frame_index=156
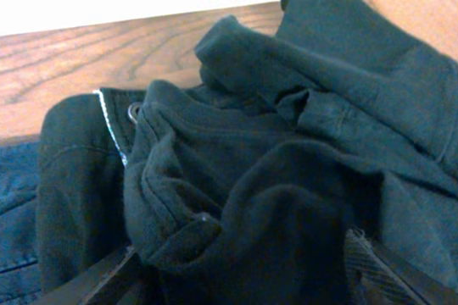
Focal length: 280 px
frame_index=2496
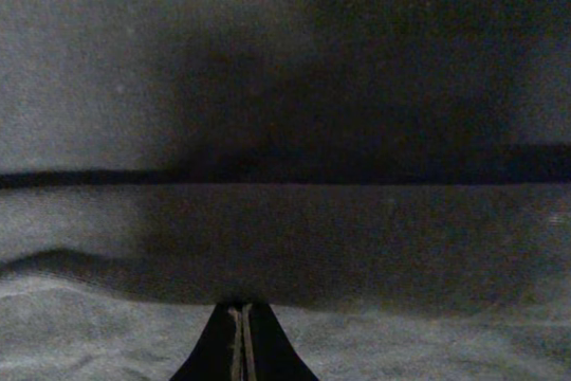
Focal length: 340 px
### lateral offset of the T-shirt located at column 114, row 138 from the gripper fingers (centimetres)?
3.3 left

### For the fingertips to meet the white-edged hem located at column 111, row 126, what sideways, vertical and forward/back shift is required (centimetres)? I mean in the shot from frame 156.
5.7 left, 3.3 up, 3.6 forward

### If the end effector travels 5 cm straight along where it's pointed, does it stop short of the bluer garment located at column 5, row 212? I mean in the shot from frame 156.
Nope.

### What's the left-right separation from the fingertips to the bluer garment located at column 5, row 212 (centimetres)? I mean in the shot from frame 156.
10.8 left

